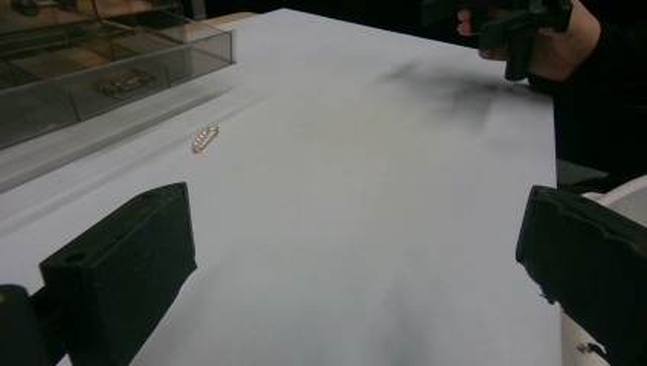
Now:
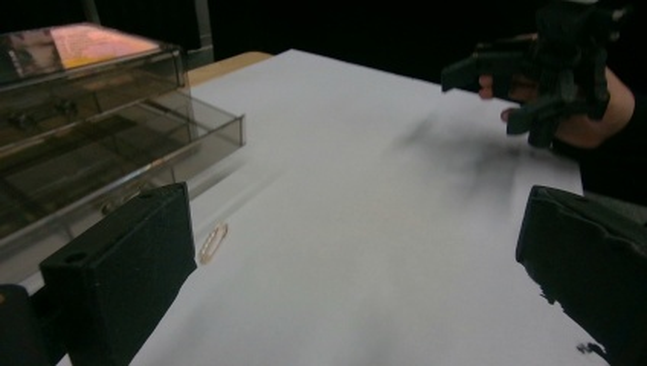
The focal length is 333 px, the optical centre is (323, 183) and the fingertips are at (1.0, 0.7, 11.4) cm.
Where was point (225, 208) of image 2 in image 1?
[215, 117]
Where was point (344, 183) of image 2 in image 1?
[328, 105]
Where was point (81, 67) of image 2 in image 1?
out of view
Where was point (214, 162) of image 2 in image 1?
[205, 72]
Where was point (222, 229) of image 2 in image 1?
[213, 131]
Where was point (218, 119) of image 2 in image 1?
[208, 31]
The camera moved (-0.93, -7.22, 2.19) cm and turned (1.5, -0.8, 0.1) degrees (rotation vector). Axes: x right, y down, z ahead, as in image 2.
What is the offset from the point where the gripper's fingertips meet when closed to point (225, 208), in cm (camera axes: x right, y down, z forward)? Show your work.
Same point in image 1: (215, 117)
Lens distortion: small
Corrected for the turn = (215, 117) rotated by (-1.5, 0.8, -0.1) degrees = (221, 126)
Parallax in y = 126 − 208 = -82 px
Pixels from centre = 126 − 183 = -57 px
Depth = (focal length × move down − pixels from centre × move ahead) ÷ parallax = (333 × (-7.22) − (-57) × 2.19) ÷ (-82) = (-2404.26 − (-124.83)) ÷ (-82) = -2279.43 ÷ (-82) = 27.8 cm
Right of the camera = (x − centre x) × depth ÷ focal length = (225 − 323) × 27.8 ÷ 333 = -8.2 cm
Down from the camera = (y − centre y) × depth ÷ focal length = (208 − 183) × 27.8 ÷ 333 = 2.1 cm
From the fingertips = (right, down, depth) − fingertips = (-8.2, 2.1, 27.8) − (1.0, 0.7, 11.4) = (-9.2, 1.4, 16.4) cm
If I closed now, would that point be between the fingertips? no
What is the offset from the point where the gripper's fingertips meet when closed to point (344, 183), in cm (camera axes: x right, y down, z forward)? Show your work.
Same point in image 1: (328, 105)
Lens distortion: small
Corrected for the turn = (328, 105) rotated by (-1.5, 0.8, -0.1) degrees = (332, 114)
Parallax in y = 114 − 183 = -69 px
Pixels from centre = 114 − 183 = -69 px
Depth = (focal length × move down − pixels from centre × move ahead) ÷ parallax = (333 × (-7.22) − (-69) × 2.19) ÷ (-69) = (-2404.26 − (-151.11)) ÷ (-69) = -2253.15 ÷ (-69) = 32.7 cm
Right of the camera = (x − centre x) × depth ÷ focal length = (344 − 323) × 32.7 ÷ 333 = 2.1 cm
Down from the camera = (y − centre y) × depth ÷ focal length = (183 − 183) × 32.7 ÷ 333 = 0.0 cm
From the fingertips = (right, down, depth) − fingertips = (2.1, 0.0, 32.7) − (1.0, 0.7, 11.4) = (1.1, -0.7, 21.3) cm
If I closed now, would that point be between the fingertips? no
